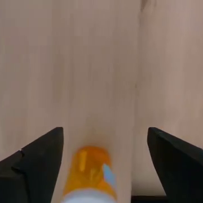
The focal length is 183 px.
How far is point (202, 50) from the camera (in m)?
0.184
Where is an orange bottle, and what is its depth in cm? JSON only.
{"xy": [91, 177], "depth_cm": 12.8}
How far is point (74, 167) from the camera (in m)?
0.154
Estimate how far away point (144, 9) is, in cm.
17.5
